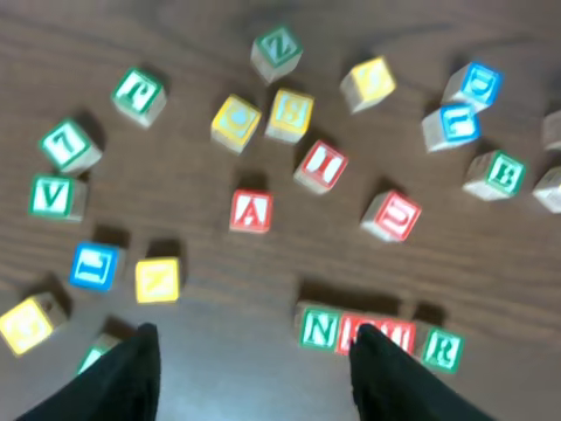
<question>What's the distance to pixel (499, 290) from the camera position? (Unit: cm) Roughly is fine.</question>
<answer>Roughly 35 cm.</answer>
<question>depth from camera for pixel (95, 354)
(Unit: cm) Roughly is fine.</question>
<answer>It's about 26 cm away.</answer>
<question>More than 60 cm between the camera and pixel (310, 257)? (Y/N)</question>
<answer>N.</answer>
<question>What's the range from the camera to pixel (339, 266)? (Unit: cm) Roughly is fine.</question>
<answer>It's 33 cm away.</answer>
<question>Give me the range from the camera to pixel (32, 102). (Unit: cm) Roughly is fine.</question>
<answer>It's roughly 30 cm from the lens.</answer>
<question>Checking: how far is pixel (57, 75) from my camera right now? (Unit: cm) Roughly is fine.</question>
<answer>Its depth is about 31 cm.</answer>
